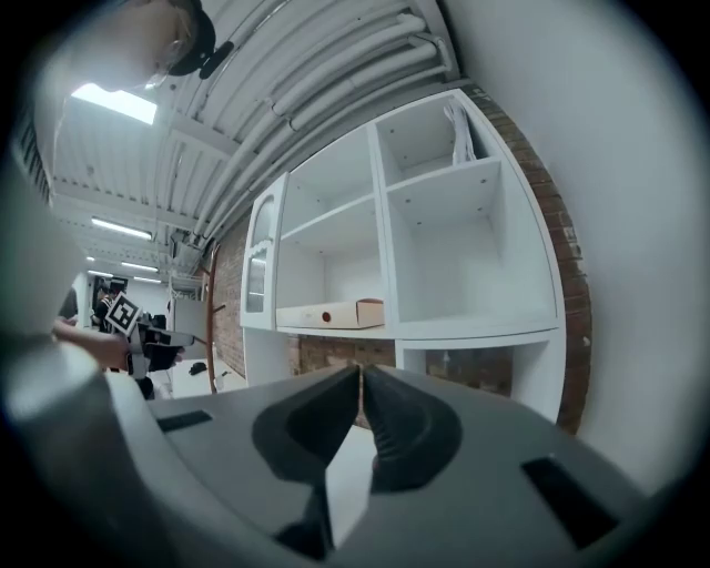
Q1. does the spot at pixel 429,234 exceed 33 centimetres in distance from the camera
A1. Yes

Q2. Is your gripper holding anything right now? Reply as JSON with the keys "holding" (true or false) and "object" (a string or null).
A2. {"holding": false, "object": null}

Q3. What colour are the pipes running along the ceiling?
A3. The ceiling pipes are white.

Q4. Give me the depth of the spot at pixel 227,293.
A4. 165.5 centimetres

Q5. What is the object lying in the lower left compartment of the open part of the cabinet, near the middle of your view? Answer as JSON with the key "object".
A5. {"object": "cardboard box"}

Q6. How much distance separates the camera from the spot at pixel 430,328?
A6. 27.1 centimetres

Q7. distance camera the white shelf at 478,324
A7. 23.2 centimetres

